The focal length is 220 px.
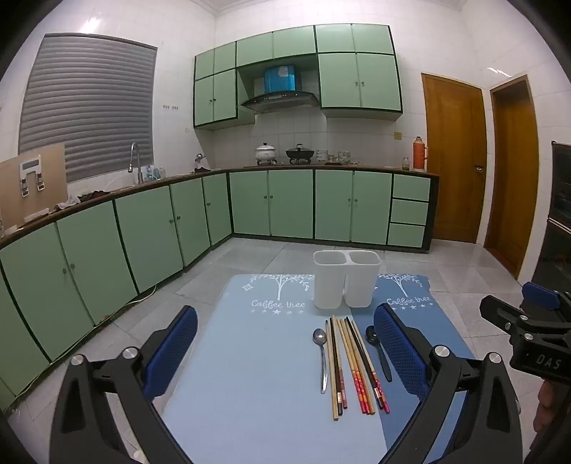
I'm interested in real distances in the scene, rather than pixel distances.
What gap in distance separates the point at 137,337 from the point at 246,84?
9.010 feet

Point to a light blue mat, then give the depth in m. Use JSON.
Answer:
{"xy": [232, 375], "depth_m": 0.327}

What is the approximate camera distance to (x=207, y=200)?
1.982 m

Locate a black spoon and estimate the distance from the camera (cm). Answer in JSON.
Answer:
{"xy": [383, 363], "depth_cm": 32.9}

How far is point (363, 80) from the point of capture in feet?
5.083

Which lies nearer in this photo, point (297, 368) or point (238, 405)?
point (238, 405)

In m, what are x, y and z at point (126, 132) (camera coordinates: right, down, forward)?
(-1.473, -1.016, 1.425)

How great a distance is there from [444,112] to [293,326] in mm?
2787

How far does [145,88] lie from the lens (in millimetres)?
1451

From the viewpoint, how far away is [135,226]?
1.222 m

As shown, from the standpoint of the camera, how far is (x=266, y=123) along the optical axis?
2.428 metres

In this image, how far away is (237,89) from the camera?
196.8 cm

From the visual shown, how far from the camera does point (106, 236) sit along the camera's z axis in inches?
39.91

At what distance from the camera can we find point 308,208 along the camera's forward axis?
2.112 metres

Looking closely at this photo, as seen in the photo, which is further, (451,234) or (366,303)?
(451,234)

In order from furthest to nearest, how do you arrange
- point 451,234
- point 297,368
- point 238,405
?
point 451,234 → point 297,368 → point 238,405

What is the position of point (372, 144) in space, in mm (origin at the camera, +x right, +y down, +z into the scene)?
(970, -1109, 2156)

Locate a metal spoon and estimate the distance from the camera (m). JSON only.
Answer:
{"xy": [321, 352], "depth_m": 0.376}

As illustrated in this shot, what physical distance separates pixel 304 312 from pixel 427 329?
29.3cm

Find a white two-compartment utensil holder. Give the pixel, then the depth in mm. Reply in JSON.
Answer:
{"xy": [346, 278], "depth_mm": 475}

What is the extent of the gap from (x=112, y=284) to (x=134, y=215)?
0.483 m

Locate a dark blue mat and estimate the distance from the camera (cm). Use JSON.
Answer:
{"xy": [421, 314], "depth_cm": 44.0}
